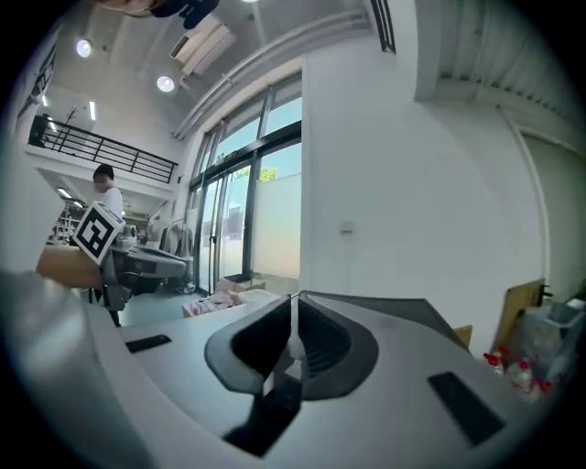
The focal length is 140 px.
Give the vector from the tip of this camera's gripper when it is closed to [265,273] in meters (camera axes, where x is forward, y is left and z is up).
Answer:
(1.625, 0.388, -0.520)

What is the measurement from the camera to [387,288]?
2.680 feet

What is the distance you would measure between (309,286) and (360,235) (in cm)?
56.6

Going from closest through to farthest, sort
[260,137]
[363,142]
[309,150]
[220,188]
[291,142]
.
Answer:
1. [363,142]
2. [309,150]
3. [291,142]
4. [260,137]
5. [220,188]

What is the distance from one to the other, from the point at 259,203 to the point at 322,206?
1100mm

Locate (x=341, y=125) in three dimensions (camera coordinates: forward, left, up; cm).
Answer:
(110.5, -43.6, 100.0)

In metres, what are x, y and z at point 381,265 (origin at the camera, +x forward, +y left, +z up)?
(0.861, -0.600, -0.250)

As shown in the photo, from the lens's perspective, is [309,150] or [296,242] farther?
[296,242]

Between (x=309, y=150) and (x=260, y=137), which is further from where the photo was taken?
(x=260, y=137)

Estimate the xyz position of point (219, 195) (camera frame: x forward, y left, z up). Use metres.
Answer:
(2.527, 1.525, 0.679)

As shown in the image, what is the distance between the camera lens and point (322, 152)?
3.840 feet

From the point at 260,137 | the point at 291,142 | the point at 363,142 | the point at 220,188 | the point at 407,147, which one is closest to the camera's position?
the point at 407,147

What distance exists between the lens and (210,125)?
3.273m

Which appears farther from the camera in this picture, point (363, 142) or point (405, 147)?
point (363, 142)

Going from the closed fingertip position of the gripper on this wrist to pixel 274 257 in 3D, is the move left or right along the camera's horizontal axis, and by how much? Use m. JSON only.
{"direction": "left", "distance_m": 0.256}

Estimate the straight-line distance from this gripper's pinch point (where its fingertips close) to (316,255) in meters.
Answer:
1.019

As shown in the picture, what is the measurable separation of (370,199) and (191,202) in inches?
161.54

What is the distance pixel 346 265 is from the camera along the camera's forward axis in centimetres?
97.7

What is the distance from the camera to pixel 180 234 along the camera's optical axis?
2469 mm

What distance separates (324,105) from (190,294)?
3.898 meters

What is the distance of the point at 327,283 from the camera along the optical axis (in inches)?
40.35

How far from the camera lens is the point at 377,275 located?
863mm

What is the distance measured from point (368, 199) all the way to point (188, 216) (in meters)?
4.086

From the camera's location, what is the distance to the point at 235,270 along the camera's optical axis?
81.96 inches

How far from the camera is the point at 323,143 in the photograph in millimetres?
1175

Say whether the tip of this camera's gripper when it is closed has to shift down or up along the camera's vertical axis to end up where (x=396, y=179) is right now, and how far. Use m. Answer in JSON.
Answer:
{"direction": "up", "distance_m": 0.419}

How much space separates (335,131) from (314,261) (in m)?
1.213
